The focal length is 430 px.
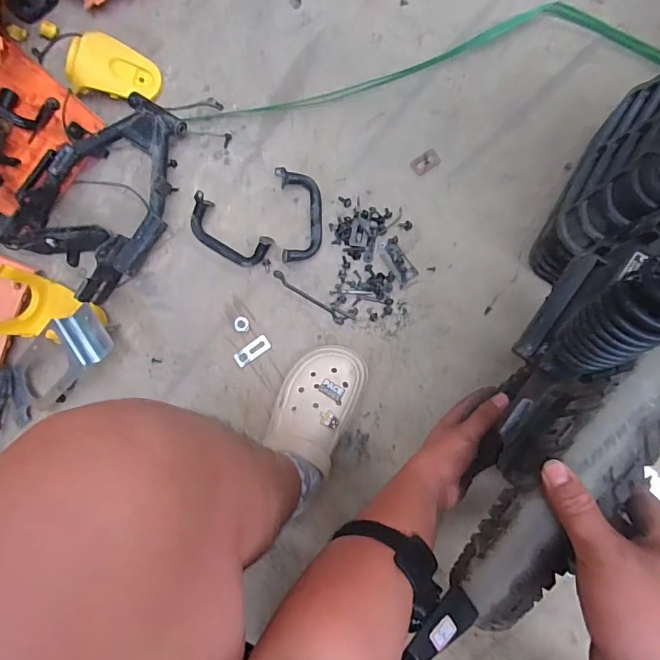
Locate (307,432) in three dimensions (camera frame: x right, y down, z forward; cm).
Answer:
(-3.1, 14.3, 60.8)

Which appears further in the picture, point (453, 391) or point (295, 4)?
point (295, 4)

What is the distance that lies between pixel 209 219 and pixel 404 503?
55.4 cm

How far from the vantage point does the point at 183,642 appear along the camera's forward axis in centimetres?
20.5

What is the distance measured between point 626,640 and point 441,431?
0.25m

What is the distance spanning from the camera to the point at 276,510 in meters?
0.37

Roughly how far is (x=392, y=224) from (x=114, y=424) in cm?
55.9

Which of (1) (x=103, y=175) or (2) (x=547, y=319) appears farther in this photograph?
(1) (x=103, y=175)

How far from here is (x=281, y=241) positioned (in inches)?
28.54

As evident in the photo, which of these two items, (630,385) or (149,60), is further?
(149,60)

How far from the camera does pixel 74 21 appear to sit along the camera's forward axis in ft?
2.73

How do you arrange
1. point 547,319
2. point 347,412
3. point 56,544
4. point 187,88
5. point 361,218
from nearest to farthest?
point 56,544 → point 547,319 → point 347,412 → point 361,218 → point 187,88

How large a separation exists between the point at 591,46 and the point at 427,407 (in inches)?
24.22

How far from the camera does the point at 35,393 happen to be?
0.76 m

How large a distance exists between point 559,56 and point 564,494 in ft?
2.29

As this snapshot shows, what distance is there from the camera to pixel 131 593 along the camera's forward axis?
192 mm

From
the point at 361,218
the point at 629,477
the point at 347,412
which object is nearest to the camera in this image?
the point at 629,477

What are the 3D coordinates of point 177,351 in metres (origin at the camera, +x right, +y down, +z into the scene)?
(-0.258, 0.036, 0.735)

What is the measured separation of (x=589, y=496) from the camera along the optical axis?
287 mm

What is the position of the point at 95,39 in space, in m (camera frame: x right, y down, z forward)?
(-0.402, -0.497, 0.745)

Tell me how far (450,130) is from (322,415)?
49.4 centimetres

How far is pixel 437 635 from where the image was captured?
0.34 metres

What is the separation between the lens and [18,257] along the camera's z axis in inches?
30.53
